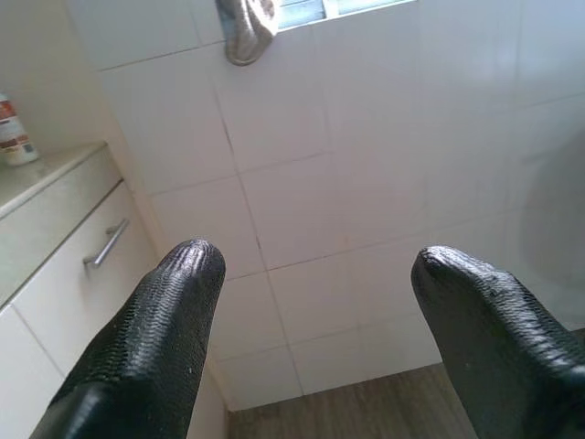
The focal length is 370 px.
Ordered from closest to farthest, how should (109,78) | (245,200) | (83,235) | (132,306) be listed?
(132,306), (83,235), (109,78), (245,200)

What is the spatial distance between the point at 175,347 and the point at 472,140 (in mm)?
844

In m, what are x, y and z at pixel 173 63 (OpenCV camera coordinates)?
(-0.223, -0.274, 0.651)

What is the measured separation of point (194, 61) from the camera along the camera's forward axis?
653 millimetres

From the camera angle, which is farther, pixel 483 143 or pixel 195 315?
pixel 483 143

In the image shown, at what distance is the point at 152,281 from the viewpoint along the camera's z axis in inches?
2.91

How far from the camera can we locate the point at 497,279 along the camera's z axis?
7.4 cm

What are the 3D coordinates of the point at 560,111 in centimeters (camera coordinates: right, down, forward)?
(55.7, -22.8, 78.7)

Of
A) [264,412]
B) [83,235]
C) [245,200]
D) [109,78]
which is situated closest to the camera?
[83,235]

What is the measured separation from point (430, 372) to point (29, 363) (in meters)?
0.98

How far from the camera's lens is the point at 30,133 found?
2.216 feet

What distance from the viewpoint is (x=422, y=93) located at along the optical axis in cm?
72.6

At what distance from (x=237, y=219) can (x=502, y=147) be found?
1.961 feet

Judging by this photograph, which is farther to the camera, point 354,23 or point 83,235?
point 354,23

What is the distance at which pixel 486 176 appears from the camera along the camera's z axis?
82.9 cm

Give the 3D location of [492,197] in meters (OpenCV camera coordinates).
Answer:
(0.446, -0.048, 0.853)

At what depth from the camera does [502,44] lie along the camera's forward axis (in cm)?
70.0

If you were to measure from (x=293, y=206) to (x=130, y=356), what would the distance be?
2.451ft

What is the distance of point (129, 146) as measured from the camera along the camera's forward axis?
0.71 m

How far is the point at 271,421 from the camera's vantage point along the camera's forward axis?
100.1 cm

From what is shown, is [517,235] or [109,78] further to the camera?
[517,235]

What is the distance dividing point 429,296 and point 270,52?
65.4 centimetres
